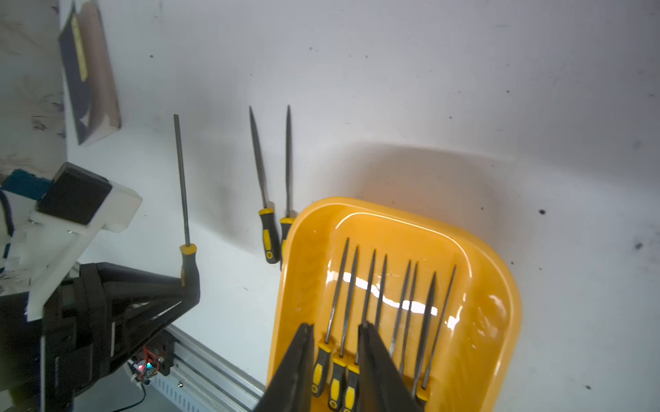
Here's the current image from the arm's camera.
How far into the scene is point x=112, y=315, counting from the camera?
Maybe 17.3 centimeters.
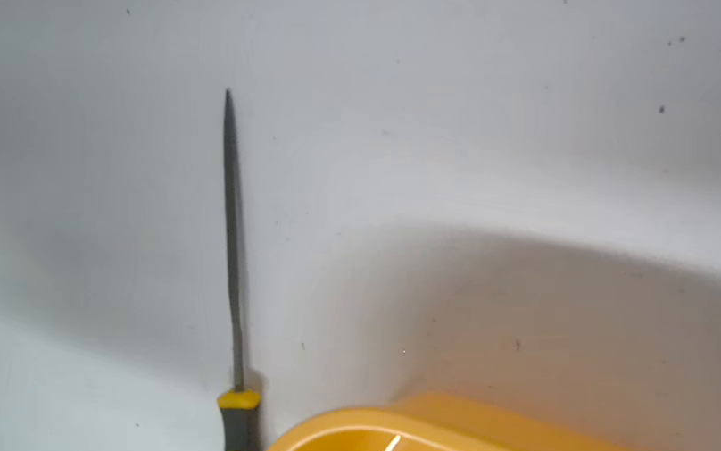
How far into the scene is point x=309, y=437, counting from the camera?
Maybe 16.5 centimeters.
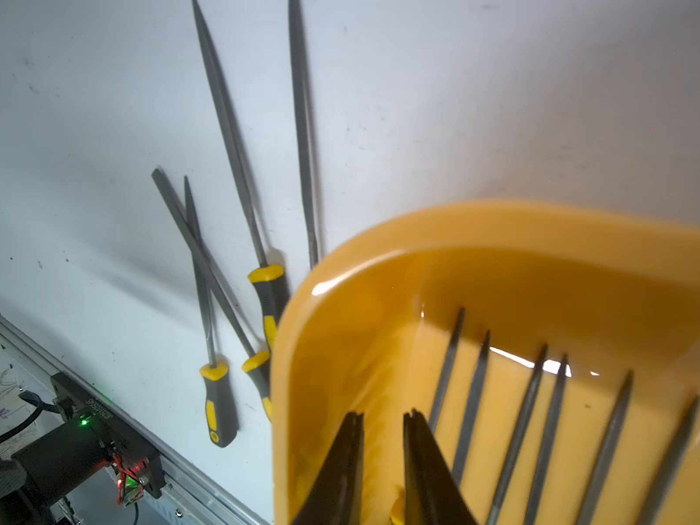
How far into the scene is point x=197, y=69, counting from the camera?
Maybe 14.6 centimeters.
